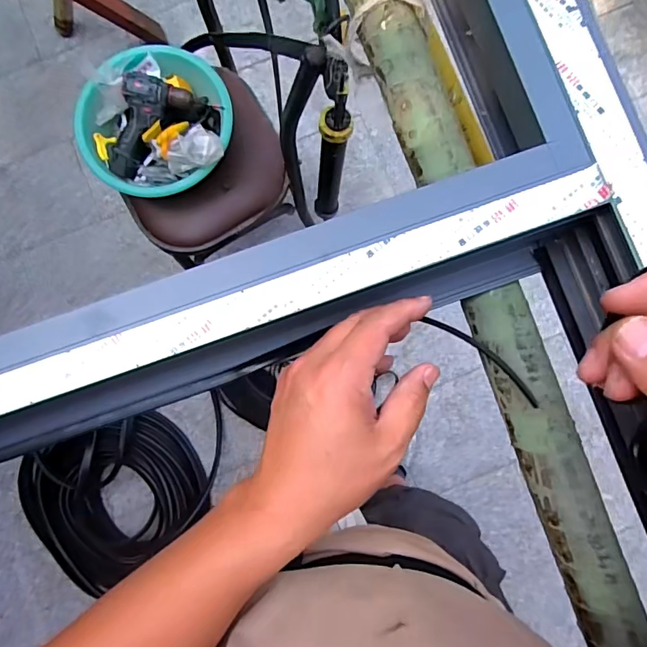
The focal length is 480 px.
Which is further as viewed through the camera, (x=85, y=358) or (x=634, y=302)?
(x=85, y=358)

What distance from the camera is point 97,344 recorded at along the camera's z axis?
31.4 centimetres

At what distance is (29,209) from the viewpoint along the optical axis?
4.751 ft

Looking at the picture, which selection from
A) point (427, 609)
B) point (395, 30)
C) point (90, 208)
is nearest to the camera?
point (427, 609)

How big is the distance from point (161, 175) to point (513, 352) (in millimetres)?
833

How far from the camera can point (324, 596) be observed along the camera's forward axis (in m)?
0.33

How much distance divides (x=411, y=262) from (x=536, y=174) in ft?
0.33

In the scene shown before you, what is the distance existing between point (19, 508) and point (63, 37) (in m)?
1.49

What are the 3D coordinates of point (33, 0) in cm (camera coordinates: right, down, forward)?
(-96.0, -106.5, 159.1)

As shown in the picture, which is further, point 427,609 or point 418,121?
point 418,121

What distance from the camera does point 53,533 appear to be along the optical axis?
130.4cm

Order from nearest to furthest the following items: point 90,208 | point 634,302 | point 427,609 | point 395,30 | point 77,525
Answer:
point 634,302
point 427,609
point 395,30
point 77,525
point 90,208

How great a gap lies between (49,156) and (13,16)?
526 mm

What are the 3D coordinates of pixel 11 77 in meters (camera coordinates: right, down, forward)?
(-1.009, -0.794, 1.548)

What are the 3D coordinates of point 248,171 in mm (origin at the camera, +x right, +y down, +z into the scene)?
(-161, -325, 1031)

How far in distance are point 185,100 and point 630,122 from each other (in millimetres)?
862

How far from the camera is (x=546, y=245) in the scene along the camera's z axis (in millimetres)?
384

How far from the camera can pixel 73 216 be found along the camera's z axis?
4.788ft

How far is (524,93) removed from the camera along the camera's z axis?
13.05 inches

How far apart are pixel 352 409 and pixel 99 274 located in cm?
136.5

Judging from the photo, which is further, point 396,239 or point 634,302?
point 396,239

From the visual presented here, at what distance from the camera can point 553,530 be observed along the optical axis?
0.38m

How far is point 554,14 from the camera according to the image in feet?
1.09
